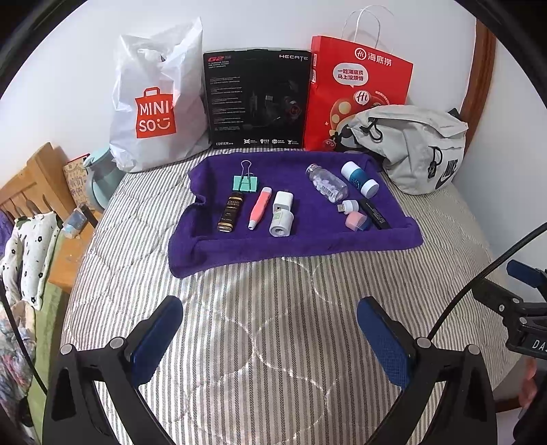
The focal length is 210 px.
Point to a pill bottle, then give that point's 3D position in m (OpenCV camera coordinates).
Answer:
[327,183], at (0.095, -0.090, 0.336)

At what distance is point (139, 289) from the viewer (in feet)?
0.815

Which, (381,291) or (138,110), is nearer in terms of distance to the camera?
(381,291)

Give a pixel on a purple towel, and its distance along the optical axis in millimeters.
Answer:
(294, 240), 261 millimeters

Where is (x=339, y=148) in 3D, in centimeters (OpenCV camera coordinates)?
(16.0, -20.5, 43.8)

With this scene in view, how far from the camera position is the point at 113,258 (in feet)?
0.910

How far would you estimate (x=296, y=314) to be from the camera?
9.43 inches

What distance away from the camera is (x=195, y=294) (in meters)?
0.252

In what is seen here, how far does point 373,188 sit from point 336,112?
7.05 inches

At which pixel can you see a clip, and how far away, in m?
[244,181], 0.352 m

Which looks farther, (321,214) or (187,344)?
(321,214)

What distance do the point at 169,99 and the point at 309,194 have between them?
31.5cm

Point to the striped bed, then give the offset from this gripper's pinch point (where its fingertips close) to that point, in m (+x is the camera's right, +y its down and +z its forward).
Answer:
(274,325), offset (0.005, 0.068, 0.100)

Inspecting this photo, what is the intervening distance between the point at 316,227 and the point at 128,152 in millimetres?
419

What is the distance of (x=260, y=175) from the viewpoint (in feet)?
1.269

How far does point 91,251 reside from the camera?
283 mm

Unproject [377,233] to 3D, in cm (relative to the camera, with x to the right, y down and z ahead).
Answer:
(15.2, -0.5, 26.9)

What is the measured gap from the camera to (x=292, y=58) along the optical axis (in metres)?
0.291

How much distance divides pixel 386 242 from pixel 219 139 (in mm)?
402

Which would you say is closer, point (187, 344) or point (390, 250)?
point (187, 344)

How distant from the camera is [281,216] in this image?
0.288 m
